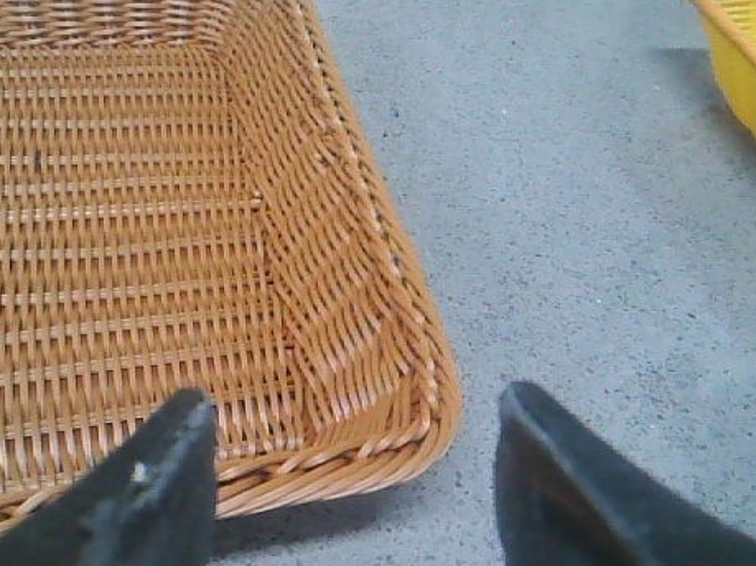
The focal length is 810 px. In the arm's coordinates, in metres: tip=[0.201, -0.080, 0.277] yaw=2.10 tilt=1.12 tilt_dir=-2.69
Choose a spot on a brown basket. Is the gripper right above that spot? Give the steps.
Brown basket: at (111, 199)
Spot straight below the gripper: below the image
Error right in the image ≈ -0.078 m
Error up in the image ≈ 0.208 m
Image right, in the arm's axes = (cos(yaw), sin(yaw)) = (cos(2.10), sin(2.10)) = (-0.505, 0.863)
Image up, in the arm's axes = (-sin(yaw), cos(yaw)) = (-0.863, -0.505)
Move = error right × image right + error up × image up = -0.078 × (-0.505, 0.863) + 0.208 × (-0.863, -0.505) = (-0.140, -0.172) m
New position = tip + move = (0.201, -0.080) + (-0.140, -0.172) = (0.061, -0.252) m
Distance to move = √((-0.140)² + (-0.172)²) = 0.222 m
Lined up (within 0.02 m)? 0.222 ≥ 0.02, so no
